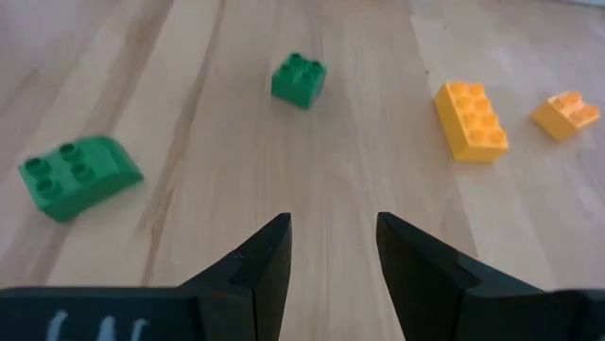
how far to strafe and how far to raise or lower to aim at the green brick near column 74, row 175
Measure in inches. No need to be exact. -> Left: 5 inches and up: 0 inches
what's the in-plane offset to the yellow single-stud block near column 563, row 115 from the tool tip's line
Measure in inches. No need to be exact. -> Right: 7 inches and up: 1 inch
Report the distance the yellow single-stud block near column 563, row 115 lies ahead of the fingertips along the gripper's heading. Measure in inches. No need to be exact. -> 5 inches
